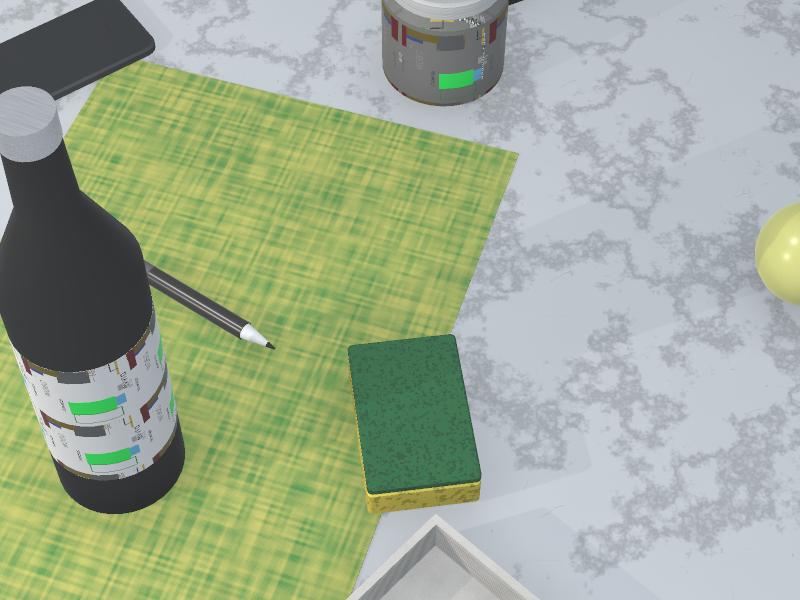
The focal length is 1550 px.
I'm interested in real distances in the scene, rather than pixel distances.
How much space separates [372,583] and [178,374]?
0.656 ft

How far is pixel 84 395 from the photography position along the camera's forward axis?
80.0cm

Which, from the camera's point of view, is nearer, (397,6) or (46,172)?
(46,172)

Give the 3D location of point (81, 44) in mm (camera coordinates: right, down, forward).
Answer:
(-230, -185, 1120)

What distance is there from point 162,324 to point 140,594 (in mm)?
186

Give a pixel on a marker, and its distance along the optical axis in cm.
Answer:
(204, 306), 97.7 cm

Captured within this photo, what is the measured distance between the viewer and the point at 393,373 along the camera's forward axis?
3.037 ft

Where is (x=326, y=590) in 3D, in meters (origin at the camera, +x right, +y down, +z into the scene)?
(-0.041, 0.164, 0.875)

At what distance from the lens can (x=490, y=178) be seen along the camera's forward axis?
105.5 cm

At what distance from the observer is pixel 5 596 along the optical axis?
873mm

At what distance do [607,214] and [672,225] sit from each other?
4.4 centimetres

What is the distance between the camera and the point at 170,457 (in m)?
0.893

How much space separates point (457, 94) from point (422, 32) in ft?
0.205

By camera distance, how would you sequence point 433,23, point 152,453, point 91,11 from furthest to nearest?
point 91,11 > point 433,23 > point 152,453

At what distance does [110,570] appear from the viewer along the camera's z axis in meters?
0.882

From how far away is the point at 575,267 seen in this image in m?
1.011

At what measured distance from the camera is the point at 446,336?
94.1 cm
